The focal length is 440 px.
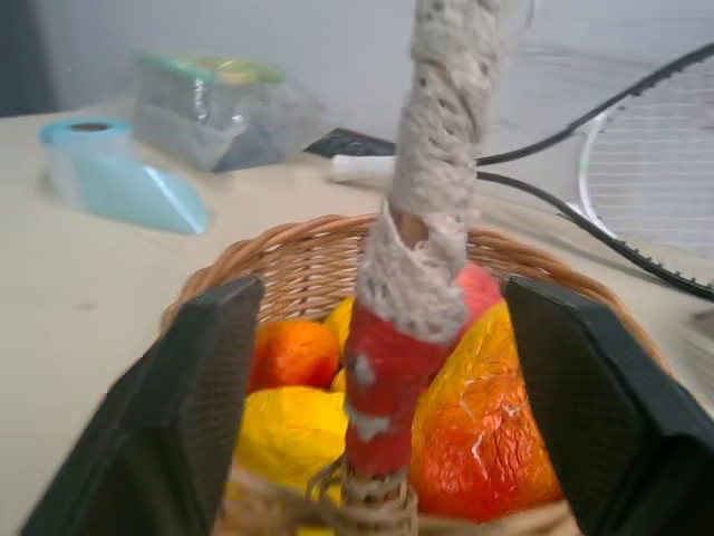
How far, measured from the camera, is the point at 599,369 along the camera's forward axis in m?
0.064

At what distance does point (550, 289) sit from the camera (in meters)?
0.083

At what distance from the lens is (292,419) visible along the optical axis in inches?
6.55

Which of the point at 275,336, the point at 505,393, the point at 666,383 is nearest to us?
the point at 666,383

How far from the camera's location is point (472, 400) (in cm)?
15.0

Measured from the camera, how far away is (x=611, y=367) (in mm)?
63

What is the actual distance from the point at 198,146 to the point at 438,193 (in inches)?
19.69

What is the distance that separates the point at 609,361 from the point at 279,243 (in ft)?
0.629

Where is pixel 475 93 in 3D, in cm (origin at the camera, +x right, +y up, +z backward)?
(1.9, 2.7, -6.8)

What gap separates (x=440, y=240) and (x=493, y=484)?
0.313 feet

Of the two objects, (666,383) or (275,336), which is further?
(275,336)

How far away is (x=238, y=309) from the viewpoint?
8.2cm

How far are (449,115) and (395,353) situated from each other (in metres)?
0.044

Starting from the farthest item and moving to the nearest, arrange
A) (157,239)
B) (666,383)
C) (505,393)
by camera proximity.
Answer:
(157,239) → (505,393) → (666,383)

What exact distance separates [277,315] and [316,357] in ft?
0.145

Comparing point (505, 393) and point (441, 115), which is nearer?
point (441, 115)

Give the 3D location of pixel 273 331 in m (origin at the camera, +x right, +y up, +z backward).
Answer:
(-0.038, -0.031, -0.214)

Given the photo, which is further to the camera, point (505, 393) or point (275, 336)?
point (275, 336)

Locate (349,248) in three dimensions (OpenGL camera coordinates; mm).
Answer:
(-1, 11, -263)

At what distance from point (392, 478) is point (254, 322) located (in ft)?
0.147

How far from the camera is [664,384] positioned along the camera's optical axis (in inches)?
2.37

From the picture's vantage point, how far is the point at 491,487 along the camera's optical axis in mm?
135

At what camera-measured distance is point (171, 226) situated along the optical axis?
1.339 feet
